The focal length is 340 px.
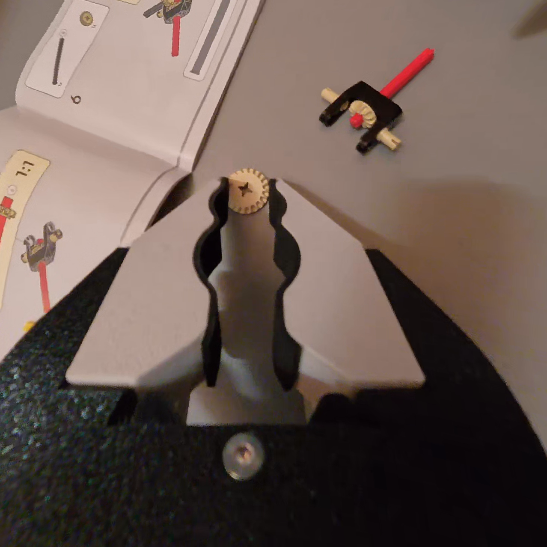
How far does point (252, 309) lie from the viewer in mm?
152

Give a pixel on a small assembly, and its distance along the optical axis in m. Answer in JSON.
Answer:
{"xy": [362, 113], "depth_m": 0.135}

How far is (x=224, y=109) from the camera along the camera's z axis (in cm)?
15.1

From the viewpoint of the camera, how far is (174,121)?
0.488 feet

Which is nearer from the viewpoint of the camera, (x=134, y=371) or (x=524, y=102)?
(x=134, y=371)

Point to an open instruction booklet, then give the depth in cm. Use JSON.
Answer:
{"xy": [120, 120], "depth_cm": 15.1}

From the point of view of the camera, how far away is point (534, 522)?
56mm

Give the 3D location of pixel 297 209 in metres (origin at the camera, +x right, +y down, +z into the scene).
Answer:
(0.007, -0.022, 0.111)

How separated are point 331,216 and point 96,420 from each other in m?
0.12

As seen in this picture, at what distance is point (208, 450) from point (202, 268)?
0.155ft

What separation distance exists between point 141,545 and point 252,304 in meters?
0.11

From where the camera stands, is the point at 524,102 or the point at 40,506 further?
the point at 524,102

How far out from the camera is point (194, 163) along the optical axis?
0.496 feet

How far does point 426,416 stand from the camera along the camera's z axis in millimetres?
66

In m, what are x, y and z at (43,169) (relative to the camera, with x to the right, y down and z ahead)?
(-0.101, -0.046, 0.138)

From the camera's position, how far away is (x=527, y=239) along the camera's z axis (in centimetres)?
14.2

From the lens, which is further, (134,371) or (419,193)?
(419,193)

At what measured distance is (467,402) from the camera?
0.07m

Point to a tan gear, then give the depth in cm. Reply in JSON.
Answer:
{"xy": [248, 192], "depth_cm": 14.9}

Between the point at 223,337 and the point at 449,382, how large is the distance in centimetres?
10.0
